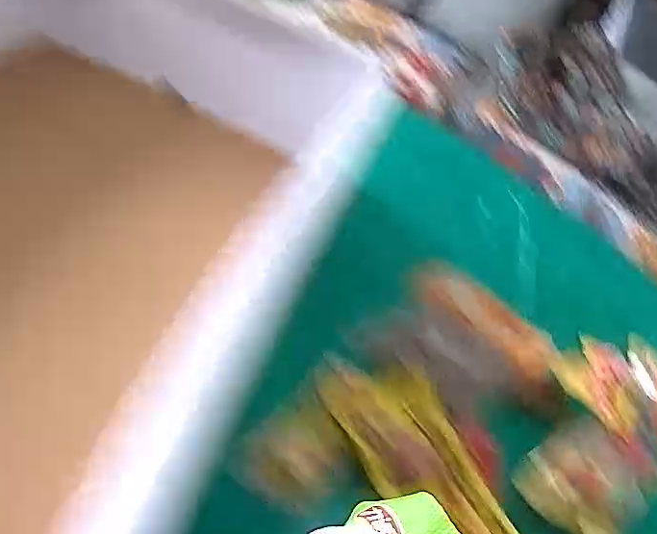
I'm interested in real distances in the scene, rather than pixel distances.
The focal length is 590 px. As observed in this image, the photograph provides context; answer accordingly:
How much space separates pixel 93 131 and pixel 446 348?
0.298 meters

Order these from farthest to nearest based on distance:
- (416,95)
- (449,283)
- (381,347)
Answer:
(416,95), (449,283), (381,347)

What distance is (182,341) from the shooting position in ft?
1.044

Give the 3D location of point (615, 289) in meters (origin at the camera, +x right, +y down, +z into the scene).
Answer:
(0.324, 0.013, 0.622)

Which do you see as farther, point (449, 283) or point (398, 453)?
point (449, 283)

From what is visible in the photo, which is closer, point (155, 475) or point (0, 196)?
point (155, 475)

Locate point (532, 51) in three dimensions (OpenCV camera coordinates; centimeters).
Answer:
(40.5, -47.6, 114.4)

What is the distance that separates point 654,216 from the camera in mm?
1097

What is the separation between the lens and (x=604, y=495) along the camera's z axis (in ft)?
0.990

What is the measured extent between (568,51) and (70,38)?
1157 mm

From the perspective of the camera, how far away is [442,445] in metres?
0.302

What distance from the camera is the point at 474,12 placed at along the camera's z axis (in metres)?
1.223

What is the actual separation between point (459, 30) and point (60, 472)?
4.129 ft

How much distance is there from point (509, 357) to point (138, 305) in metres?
0.238

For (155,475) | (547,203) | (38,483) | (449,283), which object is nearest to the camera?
(155,475)

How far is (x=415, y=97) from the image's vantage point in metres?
0.932

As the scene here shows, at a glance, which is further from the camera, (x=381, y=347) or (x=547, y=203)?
(x=547, y=203)

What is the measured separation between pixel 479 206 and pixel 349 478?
14.66 inches

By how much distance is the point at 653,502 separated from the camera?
393 millimetres

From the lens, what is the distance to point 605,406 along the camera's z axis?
0.368m

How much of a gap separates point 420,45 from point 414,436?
1016 millimetres

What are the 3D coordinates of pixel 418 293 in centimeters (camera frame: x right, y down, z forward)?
(6.1, 1.8, 39.6)

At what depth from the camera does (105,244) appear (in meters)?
0.342
